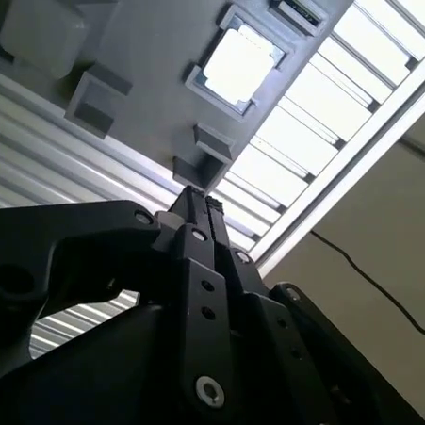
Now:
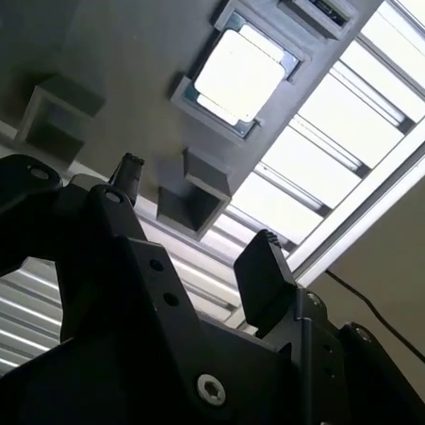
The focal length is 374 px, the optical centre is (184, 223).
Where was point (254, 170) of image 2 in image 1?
[250, 142]
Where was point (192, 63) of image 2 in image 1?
[202, 55]
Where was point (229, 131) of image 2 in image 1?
[230, 109]
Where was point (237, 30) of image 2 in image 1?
[237, 29]
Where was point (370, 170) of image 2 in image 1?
[345, 143]
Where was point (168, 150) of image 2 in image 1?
[181, 125]
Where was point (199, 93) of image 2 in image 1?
[206, 79]
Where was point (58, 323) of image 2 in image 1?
hidden
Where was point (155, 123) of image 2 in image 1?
[171, 103]
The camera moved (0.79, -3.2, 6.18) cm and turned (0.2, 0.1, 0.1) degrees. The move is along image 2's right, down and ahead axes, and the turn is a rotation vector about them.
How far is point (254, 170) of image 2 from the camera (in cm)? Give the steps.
In image 1: (250, 142)
Lens distortion: small
With the camera's turn undone = (250, 142) rotated by (-0.2, -0.1, -0.1) degrees = (249, 143)
Shift in y = 143 - 170 = -27 px
Pixels from centre = 143 - 223 = -80 px
Depth = (focal length · move down - pixels from centre · move ahead) / shift = (374 · (-3.2) - (-80) · 6.18) / (-27) = (-1196.8 - (-494.4)) / (-27) = -702.4 / (-27) = 26.0 cm
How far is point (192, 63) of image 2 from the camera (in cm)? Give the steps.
In image 1: (202, 55)
Lens distortion: small
With the camera's turn undone = (202, 55) rotated by (-0.2, -0.1, -0.1) degrees = (201, 57)
Shift in x = 201 - 192 = 9 px, too small to triangulate
Depth by eye ≈ 22.3 cm
